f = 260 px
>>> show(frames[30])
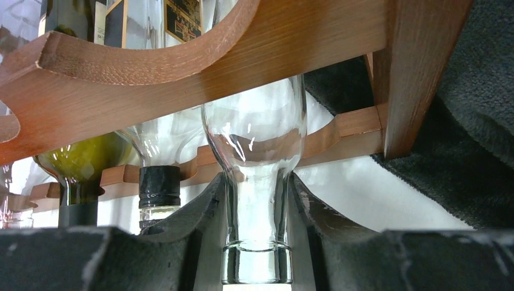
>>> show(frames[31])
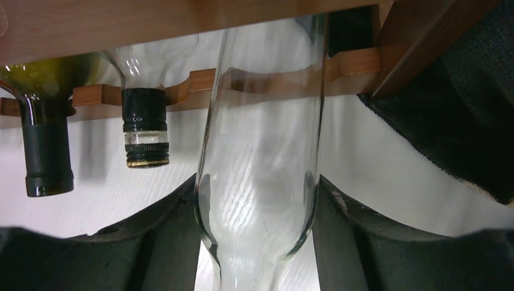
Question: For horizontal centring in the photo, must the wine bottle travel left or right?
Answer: right

